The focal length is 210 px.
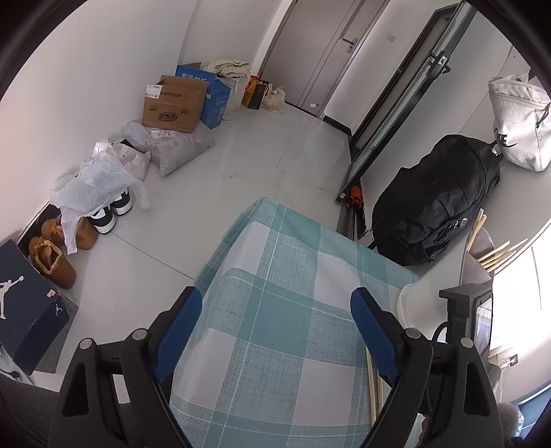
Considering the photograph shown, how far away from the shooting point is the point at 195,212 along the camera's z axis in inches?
30.83

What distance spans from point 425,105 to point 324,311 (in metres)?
1.25

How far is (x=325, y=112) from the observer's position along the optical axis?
211.0 centimetres

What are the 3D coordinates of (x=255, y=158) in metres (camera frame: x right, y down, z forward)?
(-0.112, -0.440, 1.150)

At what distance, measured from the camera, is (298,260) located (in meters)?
0.27

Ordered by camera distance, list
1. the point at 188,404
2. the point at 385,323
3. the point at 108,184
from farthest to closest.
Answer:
the point at 108,184 → the point at 188,404 → the point at 385,323

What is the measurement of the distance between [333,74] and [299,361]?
2.51 meters

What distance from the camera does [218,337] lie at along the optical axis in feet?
0.57

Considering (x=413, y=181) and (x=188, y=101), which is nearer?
(x=413, y=181)

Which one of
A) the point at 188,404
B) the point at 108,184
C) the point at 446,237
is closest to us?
the point at 188,404

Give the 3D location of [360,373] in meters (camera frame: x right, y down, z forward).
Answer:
(0.103, 0.166, 0.201)

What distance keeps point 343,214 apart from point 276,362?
1021 mm

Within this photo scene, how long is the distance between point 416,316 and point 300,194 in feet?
3.03

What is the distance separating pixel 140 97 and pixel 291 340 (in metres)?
1.11

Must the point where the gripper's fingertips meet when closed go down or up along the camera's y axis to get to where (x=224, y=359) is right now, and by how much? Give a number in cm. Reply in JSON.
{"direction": "down", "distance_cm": 7.7}

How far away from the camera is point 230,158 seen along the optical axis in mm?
1068

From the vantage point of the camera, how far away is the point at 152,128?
0.78 metres

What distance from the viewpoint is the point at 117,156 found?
2.087 feet

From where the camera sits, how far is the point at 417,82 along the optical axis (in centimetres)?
62.6

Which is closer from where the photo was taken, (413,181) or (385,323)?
(385,323)

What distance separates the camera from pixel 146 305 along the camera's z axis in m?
0.52

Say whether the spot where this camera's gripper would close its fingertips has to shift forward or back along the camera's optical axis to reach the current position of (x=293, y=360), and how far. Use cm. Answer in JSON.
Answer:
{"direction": "forward", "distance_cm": 5.8}

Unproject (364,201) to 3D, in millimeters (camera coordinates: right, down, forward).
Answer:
(527, -201, 1158)

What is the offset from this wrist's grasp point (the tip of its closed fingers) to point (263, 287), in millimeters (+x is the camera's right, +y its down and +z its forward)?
(-12, 22, 97)

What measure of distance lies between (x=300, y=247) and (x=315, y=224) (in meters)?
0.06

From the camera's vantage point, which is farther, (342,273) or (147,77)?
(147,77)

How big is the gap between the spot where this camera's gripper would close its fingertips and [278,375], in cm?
11.0
